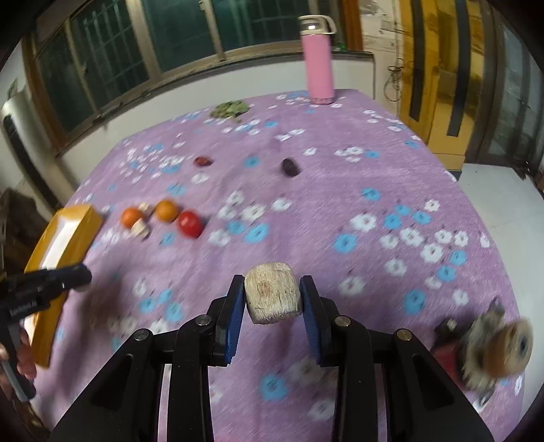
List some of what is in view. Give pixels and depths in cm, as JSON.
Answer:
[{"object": "purple flowered tablecloth", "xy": [340, 190], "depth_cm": 23.3}]

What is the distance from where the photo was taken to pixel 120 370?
0.044 m

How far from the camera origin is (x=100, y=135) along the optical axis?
3.631 feet

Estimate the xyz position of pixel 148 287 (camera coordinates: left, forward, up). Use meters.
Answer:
(0.131, 0.190, -0.066)

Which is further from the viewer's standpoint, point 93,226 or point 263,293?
point 93,226

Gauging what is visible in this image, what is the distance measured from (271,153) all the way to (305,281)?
0.816ft

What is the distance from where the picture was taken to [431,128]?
805 mm

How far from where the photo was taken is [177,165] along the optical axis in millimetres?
346

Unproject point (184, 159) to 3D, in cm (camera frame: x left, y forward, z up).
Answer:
(16.1, 35.6, 12.6)

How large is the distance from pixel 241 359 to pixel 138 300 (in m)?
0.129

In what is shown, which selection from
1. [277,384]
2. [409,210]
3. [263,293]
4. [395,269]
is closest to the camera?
[263,293]

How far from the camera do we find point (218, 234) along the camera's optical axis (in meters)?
0.221

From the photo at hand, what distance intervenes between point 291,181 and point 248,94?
1.091 metres

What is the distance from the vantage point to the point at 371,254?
0.175 meters

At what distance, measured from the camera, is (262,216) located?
8.95 inches

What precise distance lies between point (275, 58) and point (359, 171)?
1.081m

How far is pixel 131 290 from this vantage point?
0.190 metres

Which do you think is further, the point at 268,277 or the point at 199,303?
the point at 199,303
